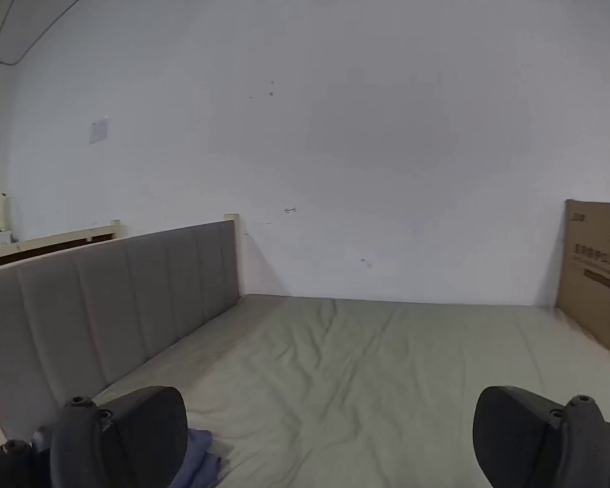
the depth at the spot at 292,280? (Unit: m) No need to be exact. 1.30
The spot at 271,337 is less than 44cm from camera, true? No.
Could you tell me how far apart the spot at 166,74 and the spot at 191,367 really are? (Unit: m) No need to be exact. 1.54
